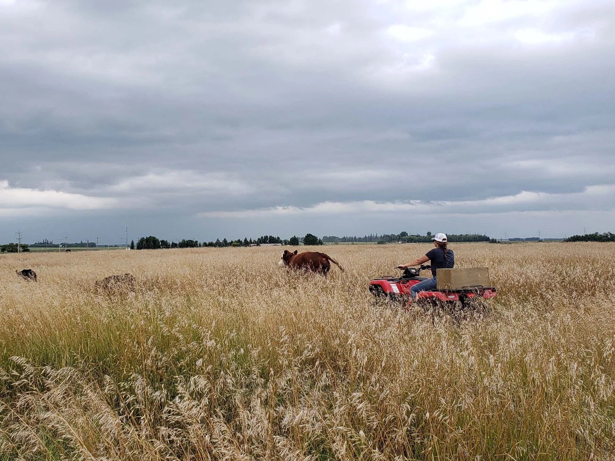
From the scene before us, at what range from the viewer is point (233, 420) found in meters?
3.69

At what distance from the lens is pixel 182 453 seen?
11.1 feet

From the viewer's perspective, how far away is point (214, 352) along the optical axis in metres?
4.47

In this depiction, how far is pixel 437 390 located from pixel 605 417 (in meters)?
1.40

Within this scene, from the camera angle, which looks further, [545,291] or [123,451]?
[545,291]

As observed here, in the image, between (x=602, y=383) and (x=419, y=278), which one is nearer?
(x=602, y=383)

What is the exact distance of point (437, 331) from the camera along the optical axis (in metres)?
6.45

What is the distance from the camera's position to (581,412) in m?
3.90

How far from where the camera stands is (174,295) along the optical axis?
9.31 m

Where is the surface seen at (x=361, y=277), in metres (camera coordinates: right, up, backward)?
(1.65, -1.50, -13.62)

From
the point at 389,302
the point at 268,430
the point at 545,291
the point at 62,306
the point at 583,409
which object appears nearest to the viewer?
the point at 268,430

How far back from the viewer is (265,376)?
449 centimetres

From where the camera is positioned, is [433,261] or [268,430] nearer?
[268,430]

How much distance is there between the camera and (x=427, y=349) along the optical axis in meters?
4.57

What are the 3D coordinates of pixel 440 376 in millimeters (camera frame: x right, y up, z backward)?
(1160, -1288, -3858)

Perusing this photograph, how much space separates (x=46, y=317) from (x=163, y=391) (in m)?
2.92

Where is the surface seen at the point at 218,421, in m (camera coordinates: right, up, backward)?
(-0.65, -1.38, -3.08)

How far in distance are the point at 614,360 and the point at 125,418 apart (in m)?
5.62

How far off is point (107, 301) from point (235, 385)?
15.0 ft

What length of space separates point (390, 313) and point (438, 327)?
0.80m

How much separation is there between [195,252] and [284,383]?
38.3m

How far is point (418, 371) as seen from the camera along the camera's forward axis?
12.9 feet

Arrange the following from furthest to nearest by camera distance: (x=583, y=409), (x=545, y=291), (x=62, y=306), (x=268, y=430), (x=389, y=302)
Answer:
1. (x=545, y=291)
2. (x=389, y=302)
3. (x=62, y=306)
4. (x=583, y=409)
5. (x=268, y=430)
